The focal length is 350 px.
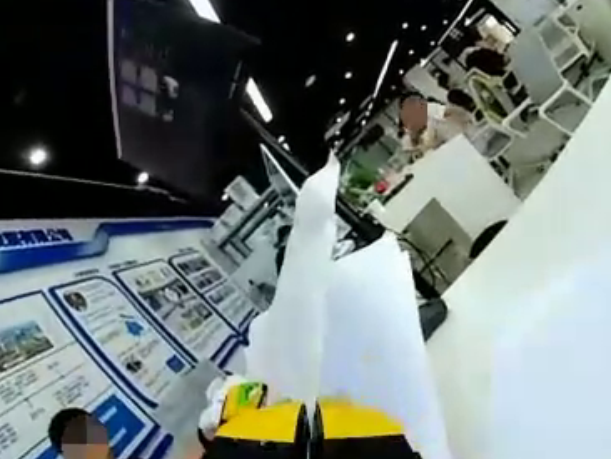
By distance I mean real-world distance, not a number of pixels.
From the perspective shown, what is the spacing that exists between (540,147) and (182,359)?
107.74 inches

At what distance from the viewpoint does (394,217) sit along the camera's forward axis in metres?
1.90

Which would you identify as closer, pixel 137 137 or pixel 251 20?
pixel 137 137

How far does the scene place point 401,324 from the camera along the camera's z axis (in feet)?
0.46

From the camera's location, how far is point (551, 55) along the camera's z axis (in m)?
1.39

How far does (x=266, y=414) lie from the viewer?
0.10 meters

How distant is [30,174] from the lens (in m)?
2.14

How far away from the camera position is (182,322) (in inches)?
109.22

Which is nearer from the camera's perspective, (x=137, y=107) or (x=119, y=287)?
(x=137, y=107)

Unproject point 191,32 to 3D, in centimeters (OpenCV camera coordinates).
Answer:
(-21.4, -37.2, 56.1)

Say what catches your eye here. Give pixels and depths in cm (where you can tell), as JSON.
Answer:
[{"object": "white printing papers", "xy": [341, 322]}, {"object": "dark hanging screen", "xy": [166, 89], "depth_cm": 69.9}, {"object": "blue-and-white poster wall", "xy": [24, 322], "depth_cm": 136.9}]

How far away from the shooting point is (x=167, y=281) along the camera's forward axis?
3.15 m

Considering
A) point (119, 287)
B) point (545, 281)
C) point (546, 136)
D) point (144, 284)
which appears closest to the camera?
point (545, 281)

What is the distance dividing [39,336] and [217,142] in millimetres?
1542

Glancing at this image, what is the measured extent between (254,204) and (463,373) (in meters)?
4.56

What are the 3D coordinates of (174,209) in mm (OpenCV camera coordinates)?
(-1783, -282, 4555)

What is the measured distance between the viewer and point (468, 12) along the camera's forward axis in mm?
4570

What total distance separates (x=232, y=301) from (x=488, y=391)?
3.92 metres
